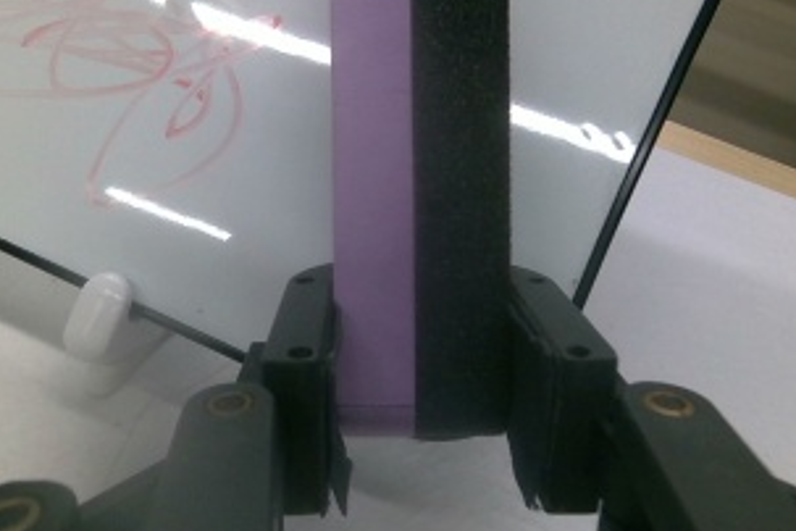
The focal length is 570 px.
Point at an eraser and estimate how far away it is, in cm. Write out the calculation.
Pixel: (421, 198)
Edge pixels: (334, 201), (508, 201)
Size in the image = 508 - 334 = 174 px
Actual size ≈ 2.3 cm
Distance = focal length × actual size / size in the image = 570 × 2.3 / 174 = 7.5 cm
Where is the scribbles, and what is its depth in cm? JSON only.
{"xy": [59, 40], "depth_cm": 14.6}
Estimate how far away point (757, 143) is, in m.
1.303
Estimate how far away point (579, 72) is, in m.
0.130
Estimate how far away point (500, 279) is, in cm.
7.6
